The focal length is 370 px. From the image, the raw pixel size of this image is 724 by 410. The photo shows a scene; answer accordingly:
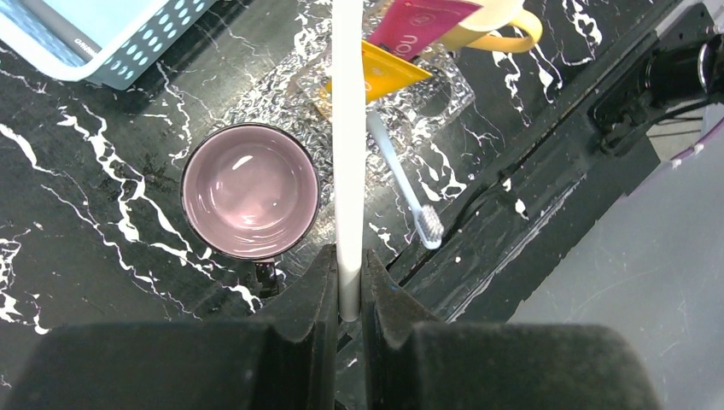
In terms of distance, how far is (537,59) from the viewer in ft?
1.264

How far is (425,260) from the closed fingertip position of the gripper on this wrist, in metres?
0.246

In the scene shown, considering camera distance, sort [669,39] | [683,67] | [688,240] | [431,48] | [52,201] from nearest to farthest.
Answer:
[431,48] → [52,201] → [683,67] → [669,39] → [688,240]

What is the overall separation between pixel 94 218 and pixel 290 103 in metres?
0.186

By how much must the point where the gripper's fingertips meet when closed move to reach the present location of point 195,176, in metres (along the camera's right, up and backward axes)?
(-0.100, 0.038, -0.087)

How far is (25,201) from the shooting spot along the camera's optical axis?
282 millimetres

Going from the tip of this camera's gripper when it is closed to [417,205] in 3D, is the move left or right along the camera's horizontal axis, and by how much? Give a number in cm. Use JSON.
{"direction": "right", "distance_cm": 4.0}

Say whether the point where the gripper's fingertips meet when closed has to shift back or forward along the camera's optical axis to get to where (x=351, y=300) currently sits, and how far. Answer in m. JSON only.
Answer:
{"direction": "back", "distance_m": 0.035}

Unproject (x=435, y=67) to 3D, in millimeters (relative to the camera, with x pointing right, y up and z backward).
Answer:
(59, 103, -268)

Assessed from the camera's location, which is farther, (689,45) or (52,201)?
(689,45)

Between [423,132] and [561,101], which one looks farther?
[561,101]

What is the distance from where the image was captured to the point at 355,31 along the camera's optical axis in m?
0.085

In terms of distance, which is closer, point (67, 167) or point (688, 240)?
point (67, 167)

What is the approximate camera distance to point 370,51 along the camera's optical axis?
0.188 meters

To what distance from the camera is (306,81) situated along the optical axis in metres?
0.246

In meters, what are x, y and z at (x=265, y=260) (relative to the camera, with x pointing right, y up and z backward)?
(-0.062, -0.036, -0.256)

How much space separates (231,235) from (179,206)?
3.14 inches

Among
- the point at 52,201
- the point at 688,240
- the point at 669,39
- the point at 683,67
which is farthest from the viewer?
the point at 688,240

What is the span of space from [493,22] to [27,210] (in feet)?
1.230

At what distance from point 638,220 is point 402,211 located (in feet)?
1.008

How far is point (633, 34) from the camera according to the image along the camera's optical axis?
1.363ft

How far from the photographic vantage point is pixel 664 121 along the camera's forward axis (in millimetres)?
437

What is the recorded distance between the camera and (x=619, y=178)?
42.9cm

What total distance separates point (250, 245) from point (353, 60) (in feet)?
0.624

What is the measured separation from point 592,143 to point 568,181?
5.3 cm

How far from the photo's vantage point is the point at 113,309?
12.05 inches

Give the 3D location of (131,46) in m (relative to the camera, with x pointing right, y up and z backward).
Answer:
(-0.146, 0.106, -0.239)
